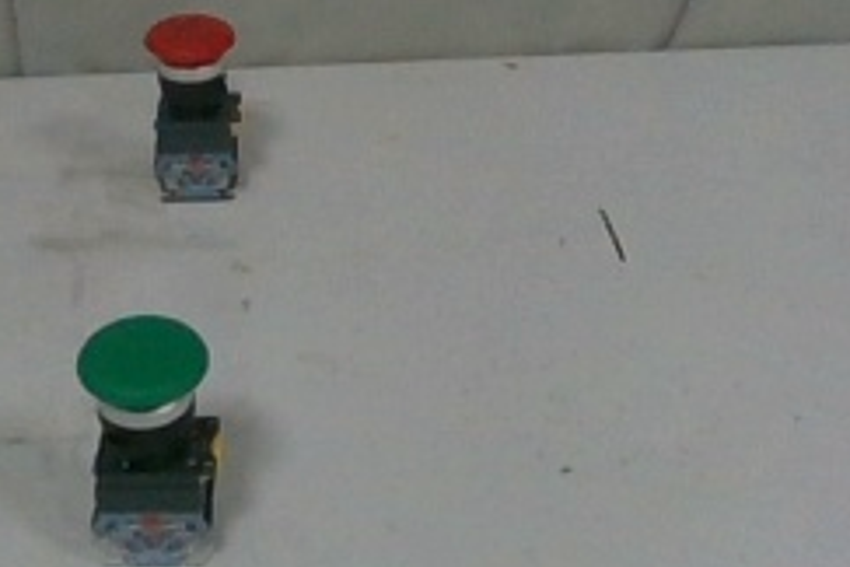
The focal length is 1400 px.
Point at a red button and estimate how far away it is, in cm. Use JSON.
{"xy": [183, 40], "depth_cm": 58.3}
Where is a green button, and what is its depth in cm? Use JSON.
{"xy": [138, 362], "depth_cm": 40.2}
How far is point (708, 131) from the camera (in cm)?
65.5
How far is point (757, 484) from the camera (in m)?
0.460
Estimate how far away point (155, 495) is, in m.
0.414
